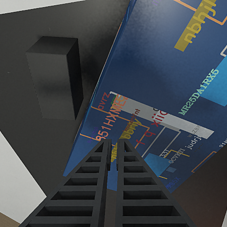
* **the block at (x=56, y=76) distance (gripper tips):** 9.0 centimeters
